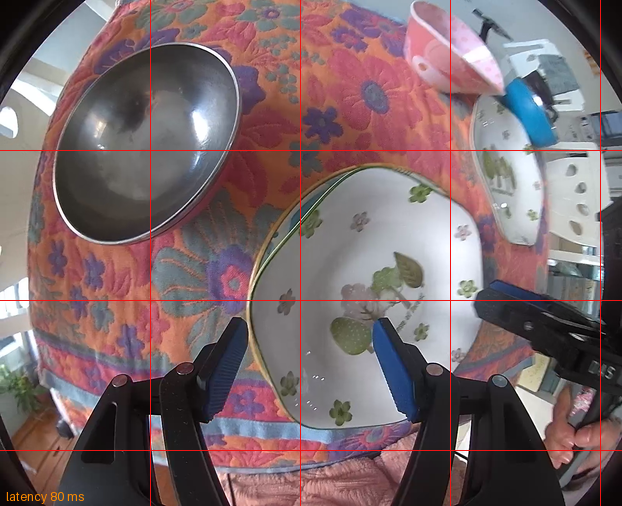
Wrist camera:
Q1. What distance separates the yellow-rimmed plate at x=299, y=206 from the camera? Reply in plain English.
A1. From where the picture was taken, the yellow-rimmed plate at x=299, y=206 is about 13.0cm away.

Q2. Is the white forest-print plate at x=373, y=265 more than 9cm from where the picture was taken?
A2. yes

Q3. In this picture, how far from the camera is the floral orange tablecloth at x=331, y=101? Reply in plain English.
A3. In camera coordinates, the floral orange tablecloth at x=331, y=101 has a depth of 16.1cm.

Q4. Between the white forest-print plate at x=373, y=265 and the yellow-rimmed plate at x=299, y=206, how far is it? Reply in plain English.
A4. The estimated distance from the white forest-print plate at x=373, y=265 to the yellow-rimmed plate at x=299, y=206 is 7.6cm.

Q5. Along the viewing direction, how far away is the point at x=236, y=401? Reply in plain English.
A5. The depth of the point at x=236, y=401 is 16.1cm.

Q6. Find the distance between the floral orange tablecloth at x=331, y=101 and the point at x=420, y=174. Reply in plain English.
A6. distance from the floral orange tablecloth at x=331, y=101 to the point at x=420, y=174 is roughly 9.9cm

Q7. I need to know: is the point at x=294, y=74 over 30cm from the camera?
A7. no

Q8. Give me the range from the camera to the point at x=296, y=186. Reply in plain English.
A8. The camera sees the point at x=296, y=186 at a depth of 16.1cm.

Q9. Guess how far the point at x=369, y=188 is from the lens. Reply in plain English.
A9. The picture puts the point at x=369, y=188 at a depth of 14.1cm.

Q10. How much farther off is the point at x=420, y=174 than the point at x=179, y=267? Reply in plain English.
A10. Behind the point at x=179, y=267, at a greater camera distance, sits the point at x=420, y=174, by 4.0cm.

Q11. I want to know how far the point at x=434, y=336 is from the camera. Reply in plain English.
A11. The picture puts the point at x=434, y=336 at a depth of 18.1cm.

